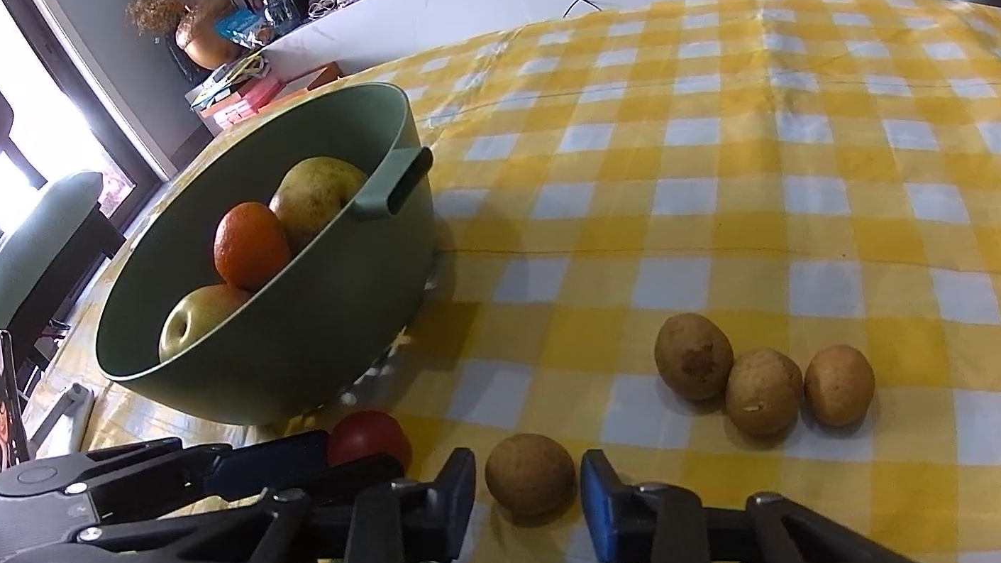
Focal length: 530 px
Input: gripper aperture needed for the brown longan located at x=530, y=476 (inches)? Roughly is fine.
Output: 1
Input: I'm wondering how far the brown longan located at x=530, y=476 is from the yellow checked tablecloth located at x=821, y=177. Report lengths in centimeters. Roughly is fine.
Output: 19
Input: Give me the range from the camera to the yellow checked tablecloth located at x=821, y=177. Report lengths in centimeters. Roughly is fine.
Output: 22
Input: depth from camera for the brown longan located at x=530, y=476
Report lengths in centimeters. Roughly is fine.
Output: 16
